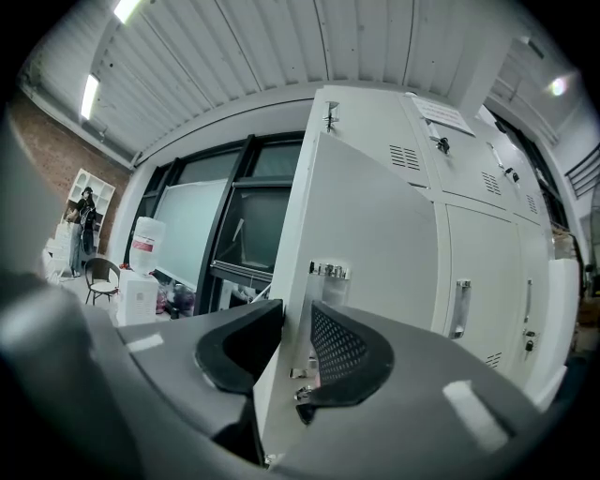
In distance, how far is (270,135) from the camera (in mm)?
1448

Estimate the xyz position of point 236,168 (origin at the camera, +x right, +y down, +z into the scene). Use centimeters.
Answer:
(-65.6, -70.7, 132.2)

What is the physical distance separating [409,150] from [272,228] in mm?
1143

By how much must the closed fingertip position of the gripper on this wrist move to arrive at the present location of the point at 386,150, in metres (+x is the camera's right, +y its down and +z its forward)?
(0.199, -0.243, 0.151)

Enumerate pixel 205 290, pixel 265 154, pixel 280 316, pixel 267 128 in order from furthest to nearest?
1. pixel 265 154
2. pixel 267 128
3. pixel 205 290
4. pixel 280 316

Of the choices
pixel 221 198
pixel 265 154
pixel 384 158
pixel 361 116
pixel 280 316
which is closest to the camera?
pixel 280 316

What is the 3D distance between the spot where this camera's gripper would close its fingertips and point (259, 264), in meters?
1.263

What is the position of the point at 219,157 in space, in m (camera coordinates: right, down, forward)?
(-1.126, -1.104, 1.696)

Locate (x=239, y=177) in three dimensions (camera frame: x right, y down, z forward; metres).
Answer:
(-0.633, -0.616, 1.362)

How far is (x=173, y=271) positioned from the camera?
1285mm

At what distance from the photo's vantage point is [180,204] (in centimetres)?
156.9

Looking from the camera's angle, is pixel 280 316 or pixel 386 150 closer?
pixel 280 316

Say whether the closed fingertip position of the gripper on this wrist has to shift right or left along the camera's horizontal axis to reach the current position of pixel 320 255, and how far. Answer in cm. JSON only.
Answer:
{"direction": "right", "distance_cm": 2.4}

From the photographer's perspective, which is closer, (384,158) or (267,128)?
(384,158)

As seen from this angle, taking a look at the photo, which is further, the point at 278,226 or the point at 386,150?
the point at 278,226

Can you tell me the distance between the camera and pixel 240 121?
1.293 m

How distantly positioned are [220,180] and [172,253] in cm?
106.8

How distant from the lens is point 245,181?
1.271m

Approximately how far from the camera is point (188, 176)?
1.796 m

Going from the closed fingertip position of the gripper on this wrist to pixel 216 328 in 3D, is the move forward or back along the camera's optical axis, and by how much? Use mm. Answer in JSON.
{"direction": "back", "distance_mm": 49}

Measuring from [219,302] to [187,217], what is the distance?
3.533 ft

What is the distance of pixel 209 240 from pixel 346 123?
51.18 inches

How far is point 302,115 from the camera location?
1.174 m

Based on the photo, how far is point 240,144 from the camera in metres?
1.569

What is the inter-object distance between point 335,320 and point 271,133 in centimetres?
187.5

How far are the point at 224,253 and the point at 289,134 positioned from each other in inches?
57.11

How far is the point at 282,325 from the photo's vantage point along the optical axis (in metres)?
0.104
